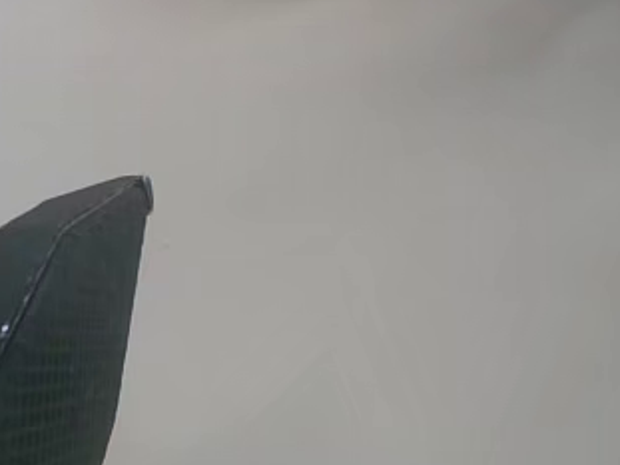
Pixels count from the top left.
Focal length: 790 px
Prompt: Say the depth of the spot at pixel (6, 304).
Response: 6.7 cm

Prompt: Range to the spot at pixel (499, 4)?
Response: 41.0 cm

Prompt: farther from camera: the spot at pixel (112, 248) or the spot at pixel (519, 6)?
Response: The spot at pixel (519, 6)

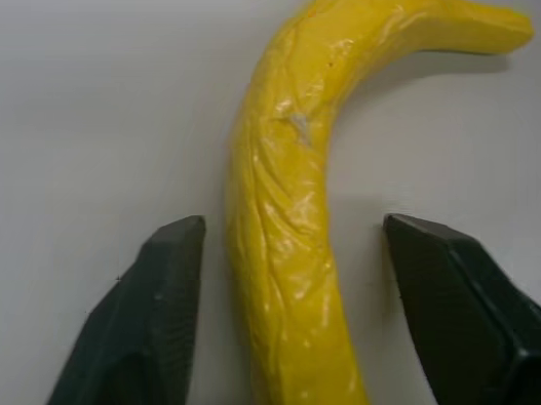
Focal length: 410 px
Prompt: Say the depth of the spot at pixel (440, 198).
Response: 11.1 cm

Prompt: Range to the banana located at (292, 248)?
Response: 7.1 cm

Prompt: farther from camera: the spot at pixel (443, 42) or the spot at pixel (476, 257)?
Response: The spot at pixel (443, 42)

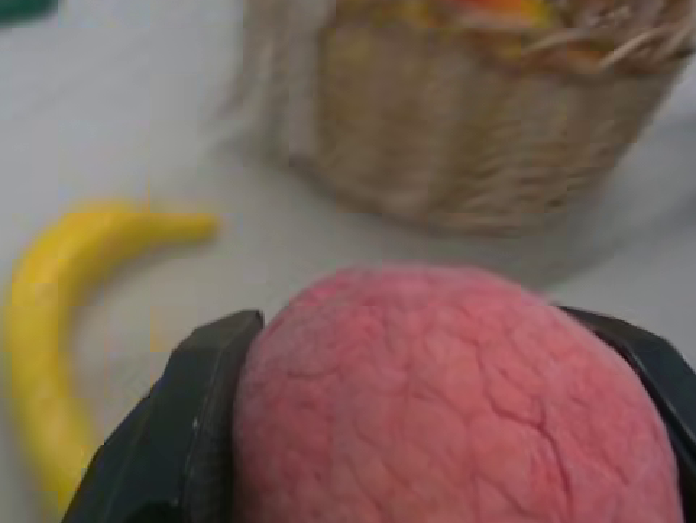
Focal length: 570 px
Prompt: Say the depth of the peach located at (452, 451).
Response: 5.5 cm

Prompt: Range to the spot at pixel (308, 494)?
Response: 5.7 cm

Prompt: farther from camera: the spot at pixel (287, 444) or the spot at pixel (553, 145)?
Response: The spot at pixel (553, 145)

